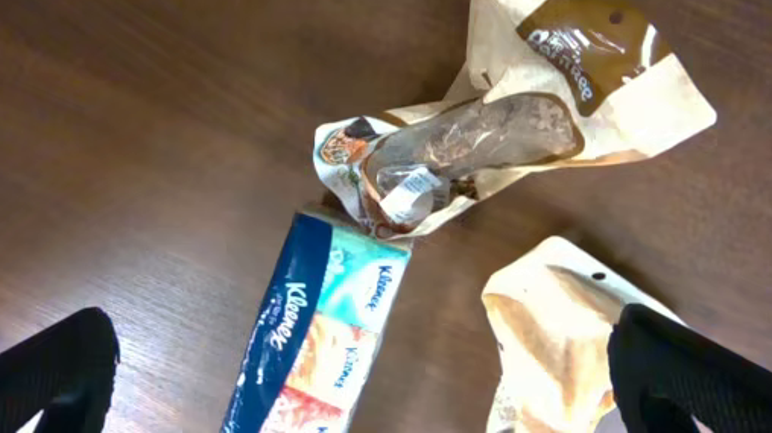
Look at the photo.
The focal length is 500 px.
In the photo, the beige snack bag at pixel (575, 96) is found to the right of the gripper.
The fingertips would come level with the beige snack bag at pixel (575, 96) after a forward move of 201mm.
